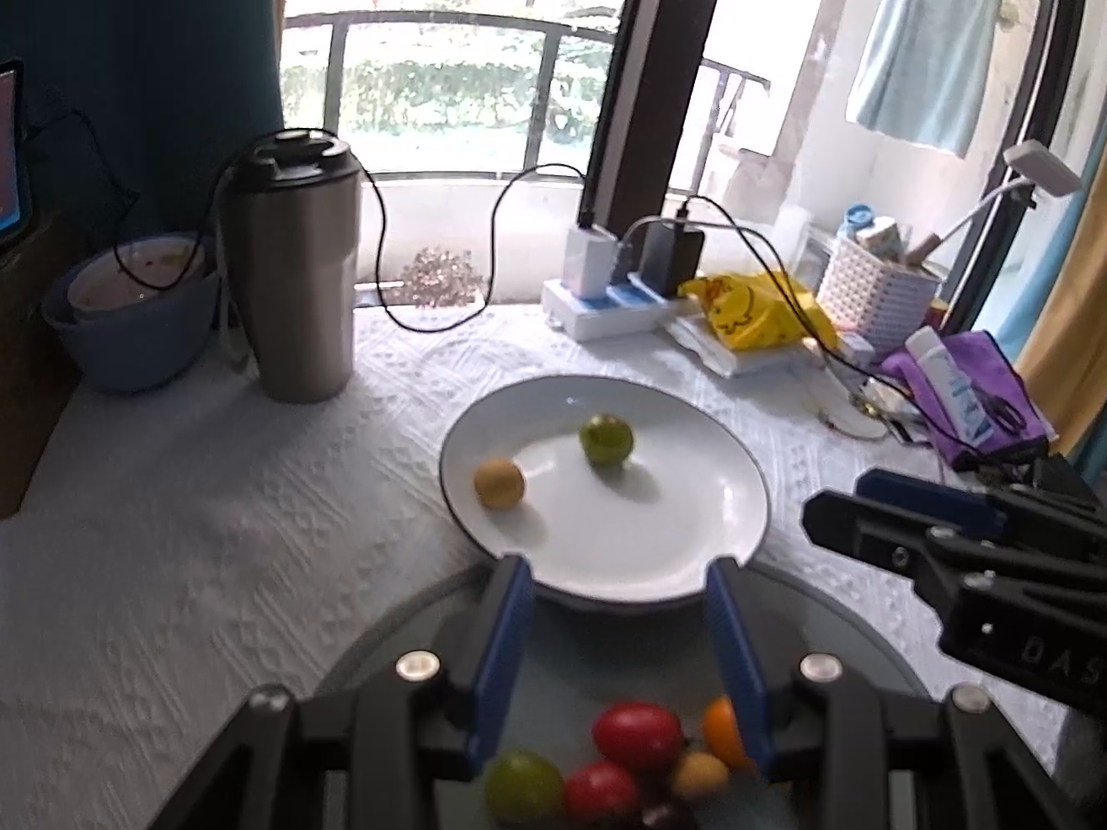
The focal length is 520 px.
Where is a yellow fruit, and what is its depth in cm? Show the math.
Position in the image: (499, 482)
Edge pixels: (473, 484), (526, 484)
Apparent size = 526 - 473 = 53 px
Actual size: about 2.7 cm
Distance from the camera = focal length * actual size / apparent size = 520 * 2.7 / 53 = 26.5 cm
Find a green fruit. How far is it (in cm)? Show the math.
Position in the image: (606, 438)
Edge pixels: (599, 414), (616, 471)
Apparent size = sqrt((616 - 599)^2 + (471 - 414)^2) = 59 px
Actual size: about 3.5 cm
Distance from the camera = focal length * actual size / apparent size = 520 * 3.5 / 59 = 30.8 cm
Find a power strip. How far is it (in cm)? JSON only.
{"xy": [611, 308], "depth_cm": 42.9}
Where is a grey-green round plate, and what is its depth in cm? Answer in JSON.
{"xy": [383, 641], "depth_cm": 19.9}
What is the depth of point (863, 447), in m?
0.388
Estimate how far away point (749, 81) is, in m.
1.721
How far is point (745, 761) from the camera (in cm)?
16.9
